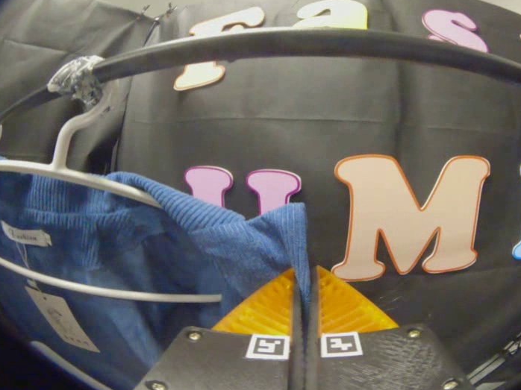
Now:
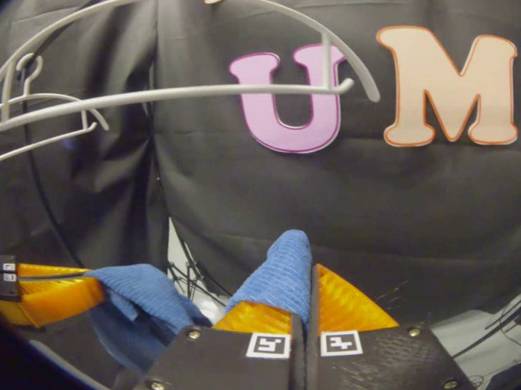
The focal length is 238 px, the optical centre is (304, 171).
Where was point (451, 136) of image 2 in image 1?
[403, 270]
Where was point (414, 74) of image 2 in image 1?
[369, 212]
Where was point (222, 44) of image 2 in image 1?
[183, 143]
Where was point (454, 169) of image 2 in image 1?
[404, 296]
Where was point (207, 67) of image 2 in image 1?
[166, 163]
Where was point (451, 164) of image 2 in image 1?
[402, 292]
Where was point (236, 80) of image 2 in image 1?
[190, 190]
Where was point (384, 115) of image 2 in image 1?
[333, 253]
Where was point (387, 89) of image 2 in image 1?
[340, 225]
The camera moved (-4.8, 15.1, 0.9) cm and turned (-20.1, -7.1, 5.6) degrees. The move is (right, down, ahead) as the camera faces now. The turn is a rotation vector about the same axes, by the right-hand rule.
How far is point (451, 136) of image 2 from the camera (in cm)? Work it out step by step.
Same point in image 1: (403, 270)
Lens distortion: too large to triangulate
Depth ≈ 47.2 cm
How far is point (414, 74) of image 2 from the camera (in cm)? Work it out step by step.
Same point in image 1: (369, 212)
Lens distortion: too large to triangulate
Depth ≈ 44.1 cm
